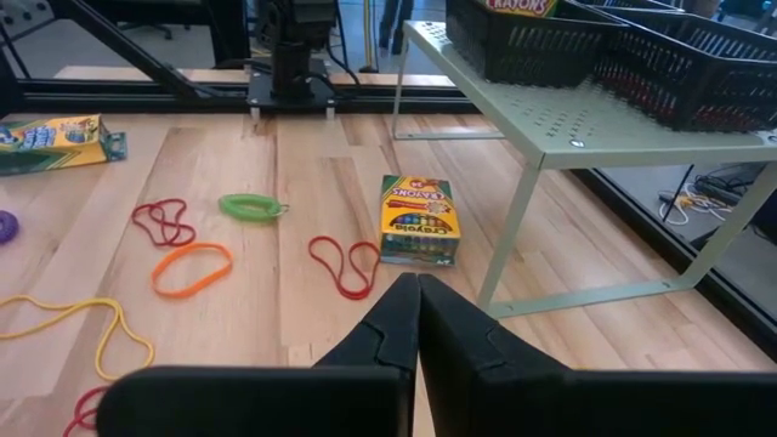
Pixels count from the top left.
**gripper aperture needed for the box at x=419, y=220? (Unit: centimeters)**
Approximately 7.4 centimeters

